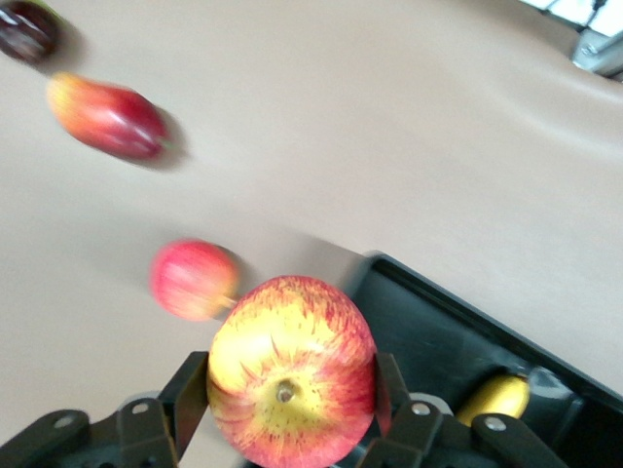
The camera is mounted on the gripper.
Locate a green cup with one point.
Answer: No green cup in view, so I can't say.
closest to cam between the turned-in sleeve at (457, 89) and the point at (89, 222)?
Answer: I don't see the turned-in sleeve anywhere in the frame.
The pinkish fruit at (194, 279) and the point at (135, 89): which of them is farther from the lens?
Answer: The more distant is the point at (135, 89).
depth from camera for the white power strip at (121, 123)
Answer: I don't see any white power strip in this image.
